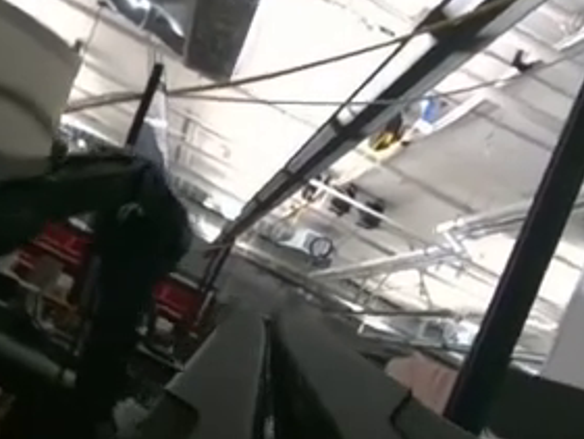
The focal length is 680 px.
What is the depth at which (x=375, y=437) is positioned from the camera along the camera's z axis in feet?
0.218

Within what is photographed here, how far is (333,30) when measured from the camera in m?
3.463

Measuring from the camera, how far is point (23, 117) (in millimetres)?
564

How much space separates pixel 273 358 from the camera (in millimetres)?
91

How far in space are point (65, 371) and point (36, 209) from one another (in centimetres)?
72.1

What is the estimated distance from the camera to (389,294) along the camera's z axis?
5.045 m

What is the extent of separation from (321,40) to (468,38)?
130.8 cm

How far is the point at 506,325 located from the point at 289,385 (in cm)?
76.3

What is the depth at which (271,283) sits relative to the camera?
4821mm

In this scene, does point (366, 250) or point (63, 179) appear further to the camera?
point (366, 250)

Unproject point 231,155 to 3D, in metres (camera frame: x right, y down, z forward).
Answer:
(-0.423, -0.439, 4.591)

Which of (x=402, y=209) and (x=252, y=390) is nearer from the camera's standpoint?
(x=252, y=390)

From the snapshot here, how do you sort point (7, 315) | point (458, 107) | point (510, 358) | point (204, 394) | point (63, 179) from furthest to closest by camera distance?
point (458, 107)
point (7, 315)
point (510, 358)
point (63, 179)
point (204, 394)

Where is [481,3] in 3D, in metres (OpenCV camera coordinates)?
(0.603, -0.701, 2.271)

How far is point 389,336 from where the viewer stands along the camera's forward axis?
4.930 meters

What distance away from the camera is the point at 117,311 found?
2.084ft

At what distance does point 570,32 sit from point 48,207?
2689mm

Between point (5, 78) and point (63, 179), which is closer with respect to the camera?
point (63, 179)

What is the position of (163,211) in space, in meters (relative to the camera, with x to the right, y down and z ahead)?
(-0.118, -0.008, 0.605)

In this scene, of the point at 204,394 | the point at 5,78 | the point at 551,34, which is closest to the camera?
the point at 204,394

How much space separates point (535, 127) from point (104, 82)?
2.574m

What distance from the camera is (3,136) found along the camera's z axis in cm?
54.8

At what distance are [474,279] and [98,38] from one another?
3026 millimetres
